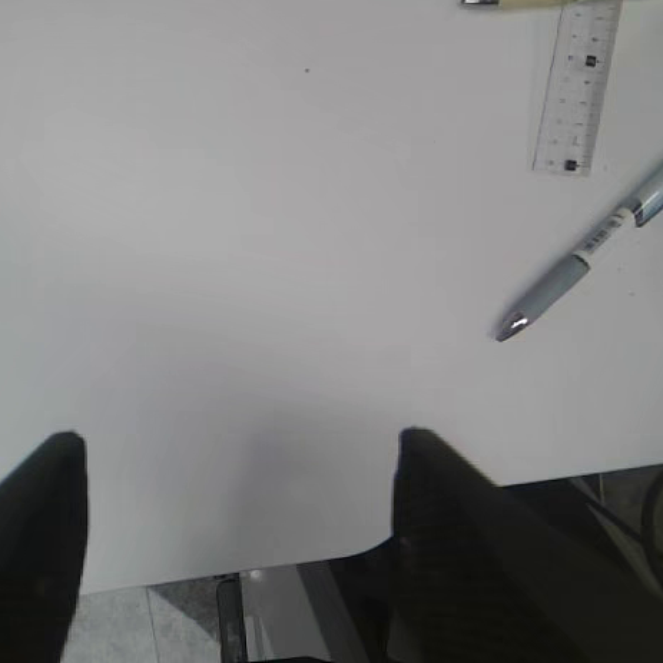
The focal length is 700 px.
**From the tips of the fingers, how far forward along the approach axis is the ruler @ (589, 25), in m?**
approx. 0.275 meters

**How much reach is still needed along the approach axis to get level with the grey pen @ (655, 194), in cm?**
approx. 24.5 centimeters

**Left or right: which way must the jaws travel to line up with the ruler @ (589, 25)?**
right

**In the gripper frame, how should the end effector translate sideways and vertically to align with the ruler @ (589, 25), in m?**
right: 0.174 meters and up: 0.072 meters

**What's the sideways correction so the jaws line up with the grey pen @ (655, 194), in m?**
right: 0.206 meters

